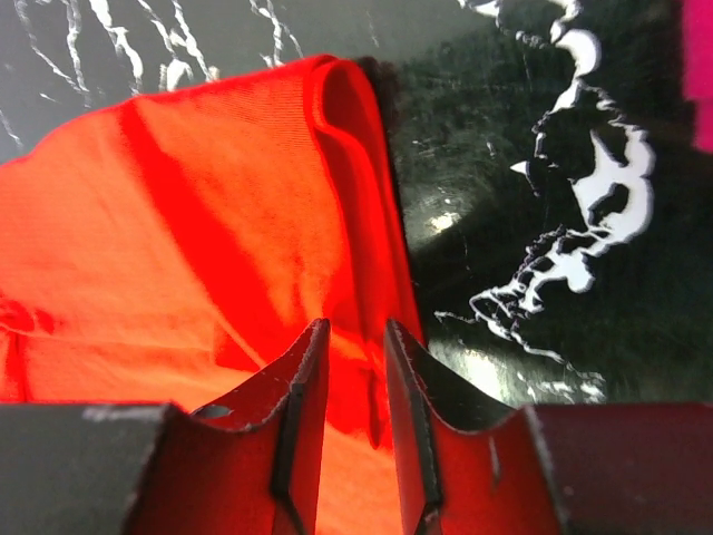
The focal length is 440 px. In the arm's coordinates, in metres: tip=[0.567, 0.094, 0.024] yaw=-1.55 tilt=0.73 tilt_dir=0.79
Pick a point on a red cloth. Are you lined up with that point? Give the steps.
Red cloth: at (182, 227)
Spot straight below the gripper: (358, 326)
Error right in the picture ≈ -0.078 m
Error up in the picture ≈ 0.026 m
Picture right, in the arm's axes = (cos(yaw), sin(yaw)) = (cos(-1.55), sin(-1.55)) = (0.021, -1.000)
Picture up, in the arm's axes = (-sin(yaw), cos(yaw)) = (1.000, 0.021)
Move = error right × picture right + error up × picture up = -0.078 × (0.021, -1.000) + 0.026 × (1.000, 0.021) = (0.024, 0.079) m
New position = tip + move = (0.567, 0.094) + (0.024, 0.079) = (0.591, 0.173) m
Length of the move = √(0.024² + 0.079²) = 0.083 m
Lined up (within 0.02 m)? 0.083 ≥ 0.02, so no
